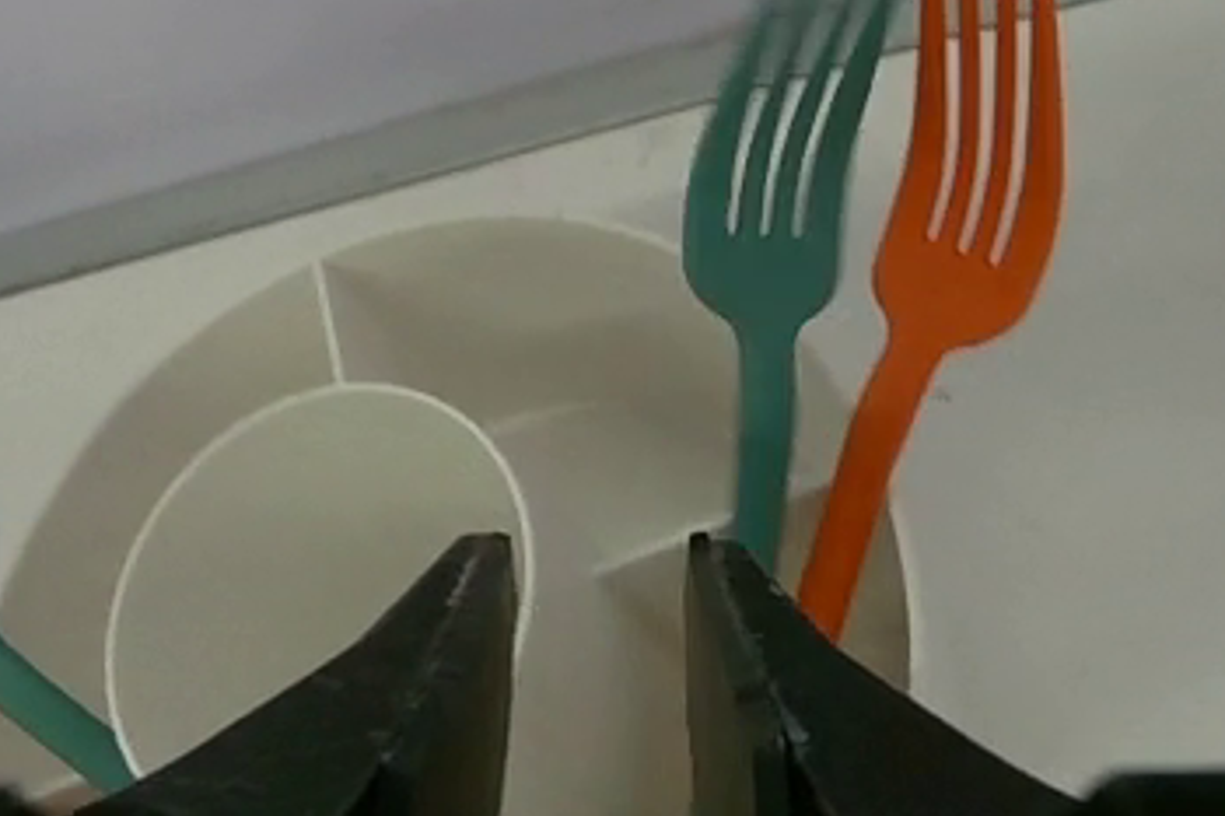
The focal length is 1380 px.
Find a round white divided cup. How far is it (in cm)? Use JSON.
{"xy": [320, 502], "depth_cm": 19.7}
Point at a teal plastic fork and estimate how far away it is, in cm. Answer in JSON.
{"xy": [764, 197], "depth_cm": 17.8}
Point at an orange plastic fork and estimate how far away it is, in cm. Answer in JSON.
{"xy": [960, 274], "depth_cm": 17.6}
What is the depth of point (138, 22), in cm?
36.0
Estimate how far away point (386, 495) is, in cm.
19.6
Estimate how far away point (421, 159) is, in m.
0.384
